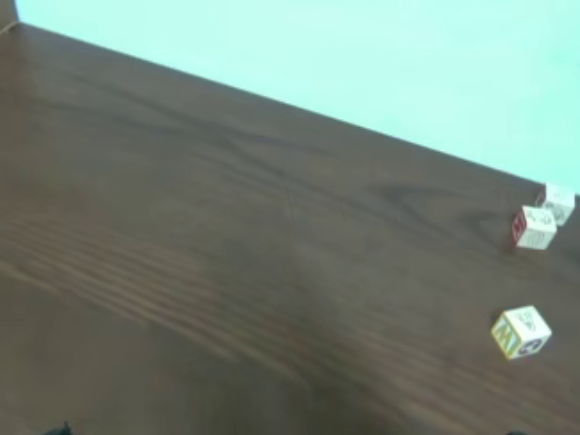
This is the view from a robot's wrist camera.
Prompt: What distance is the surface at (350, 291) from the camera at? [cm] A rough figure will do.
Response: 51 centimetres

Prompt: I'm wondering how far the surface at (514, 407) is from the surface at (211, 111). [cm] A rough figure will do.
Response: 45 centimetres

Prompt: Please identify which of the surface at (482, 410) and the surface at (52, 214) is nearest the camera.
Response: the surface at (482, 410)

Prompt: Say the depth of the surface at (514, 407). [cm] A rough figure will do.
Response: 45 centimetres

